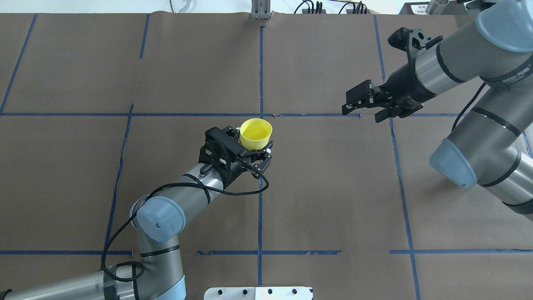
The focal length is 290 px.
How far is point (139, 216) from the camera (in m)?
0.492
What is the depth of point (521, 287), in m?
0.734
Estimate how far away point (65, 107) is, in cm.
89.7
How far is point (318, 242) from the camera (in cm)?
76.4
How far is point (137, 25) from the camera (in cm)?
101.7
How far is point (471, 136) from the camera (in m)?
0.435
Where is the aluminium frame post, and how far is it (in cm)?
(260, 9), 99.2 cm
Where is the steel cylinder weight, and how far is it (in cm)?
(434, 7), 107.7 cm
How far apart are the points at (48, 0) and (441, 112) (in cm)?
155.5
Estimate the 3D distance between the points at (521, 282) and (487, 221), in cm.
15.8
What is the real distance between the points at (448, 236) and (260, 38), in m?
0.824
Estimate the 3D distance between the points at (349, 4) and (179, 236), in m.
1.031
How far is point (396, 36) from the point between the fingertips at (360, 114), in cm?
17.7
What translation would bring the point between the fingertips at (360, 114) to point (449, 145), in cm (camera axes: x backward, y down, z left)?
18.8, 7.0, -7.9
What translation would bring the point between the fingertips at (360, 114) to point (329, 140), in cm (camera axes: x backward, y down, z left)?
-22.4, 5.0, 2.2
